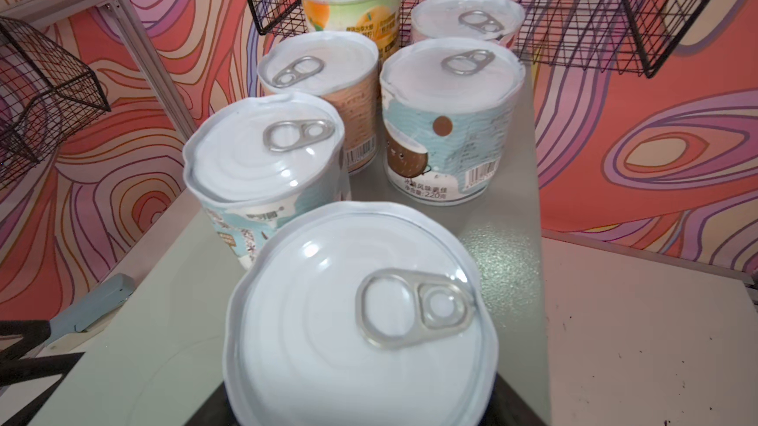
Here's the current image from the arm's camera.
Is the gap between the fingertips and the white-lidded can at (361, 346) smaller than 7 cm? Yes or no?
yes
